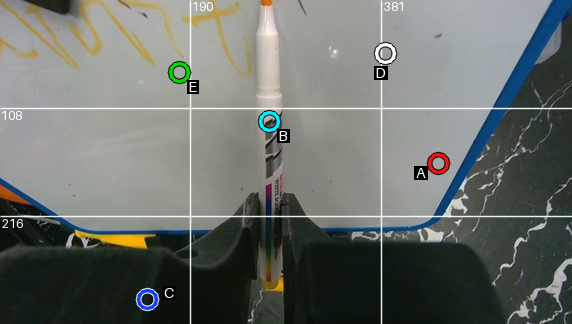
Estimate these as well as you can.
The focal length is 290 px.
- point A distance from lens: 0.16 metres
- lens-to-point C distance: 0.03 metres
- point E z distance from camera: 0.12 metres
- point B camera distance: 0.11 metres
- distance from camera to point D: 0.11 metres
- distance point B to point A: 0.10 metres
